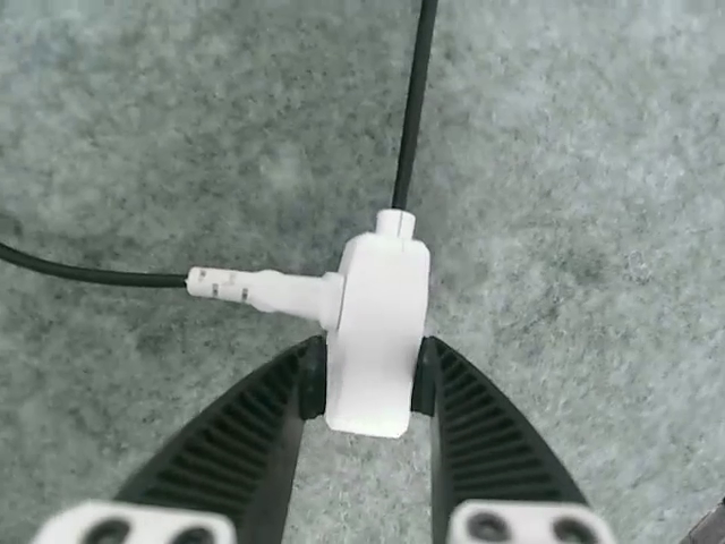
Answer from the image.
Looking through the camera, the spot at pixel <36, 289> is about 5.4 inches away.
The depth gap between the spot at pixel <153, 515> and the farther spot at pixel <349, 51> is 2.9 inches.
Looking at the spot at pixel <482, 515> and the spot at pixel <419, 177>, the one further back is the spot at pixel <419, 177>.
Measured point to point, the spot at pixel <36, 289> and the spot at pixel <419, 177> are 4.3 inches apart.
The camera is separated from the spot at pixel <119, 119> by 5.4 inches.
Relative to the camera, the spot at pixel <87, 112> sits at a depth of 5.3 inches.
